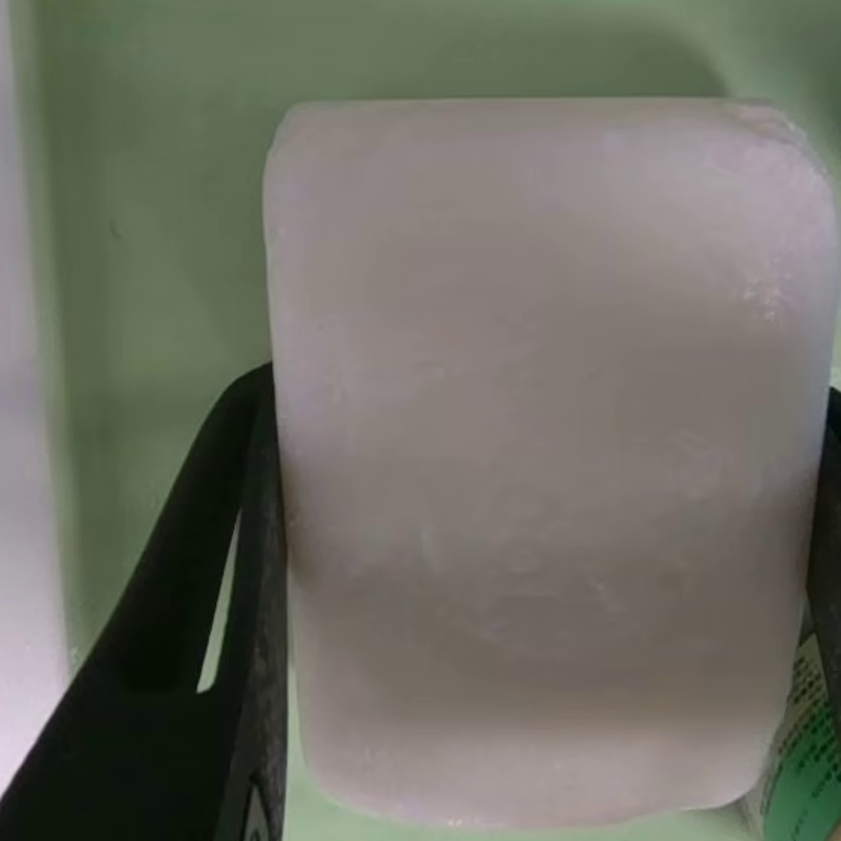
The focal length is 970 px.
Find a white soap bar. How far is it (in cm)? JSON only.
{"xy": [549, 464], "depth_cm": 10.7}
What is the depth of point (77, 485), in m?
0.135
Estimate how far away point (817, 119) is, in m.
0.118
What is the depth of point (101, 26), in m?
0.115
